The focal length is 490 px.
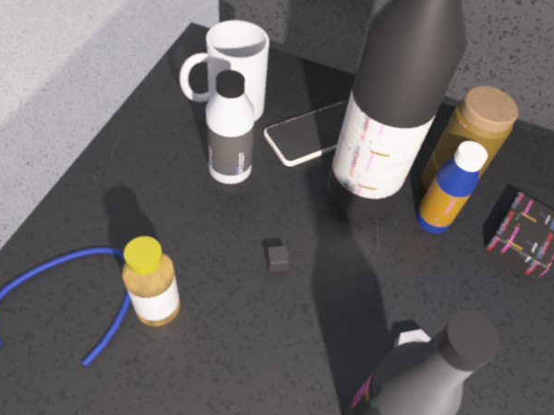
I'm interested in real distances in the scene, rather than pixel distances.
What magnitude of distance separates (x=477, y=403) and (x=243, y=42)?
0.501 meters

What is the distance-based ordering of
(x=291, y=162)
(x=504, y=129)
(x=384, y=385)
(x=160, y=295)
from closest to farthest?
(x=384, y=385) < (x=160, y=295) < (x=504, y=129) < (x=291, y=162)

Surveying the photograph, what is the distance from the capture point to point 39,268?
1.708 feet

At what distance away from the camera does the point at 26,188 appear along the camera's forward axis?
140.9 centimetres

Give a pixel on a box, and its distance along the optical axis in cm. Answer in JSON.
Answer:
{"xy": [527, 235], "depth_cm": 56.6}

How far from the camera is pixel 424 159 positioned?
659mm

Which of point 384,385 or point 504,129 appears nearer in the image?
point 384,385

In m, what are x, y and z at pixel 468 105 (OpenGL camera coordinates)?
(0.203, 0.108, -0.512)

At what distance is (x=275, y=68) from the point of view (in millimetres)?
738

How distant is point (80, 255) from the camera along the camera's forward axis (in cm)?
53.5

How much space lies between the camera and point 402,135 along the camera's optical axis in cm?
47.7

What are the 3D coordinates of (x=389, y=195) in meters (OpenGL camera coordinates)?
(0.131, 0.014, -0.568)

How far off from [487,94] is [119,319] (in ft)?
1.478

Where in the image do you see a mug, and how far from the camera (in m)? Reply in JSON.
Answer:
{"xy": [233, 46], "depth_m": 0.645}

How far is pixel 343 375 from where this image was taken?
486 millimetres

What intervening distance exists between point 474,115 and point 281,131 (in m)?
0.249

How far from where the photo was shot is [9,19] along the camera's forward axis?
5.943ft

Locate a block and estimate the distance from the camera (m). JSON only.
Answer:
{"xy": [277, 258], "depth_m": 0.532}

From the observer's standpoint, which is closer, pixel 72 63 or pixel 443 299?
pixel 443 299

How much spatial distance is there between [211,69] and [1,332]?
1.189 feet
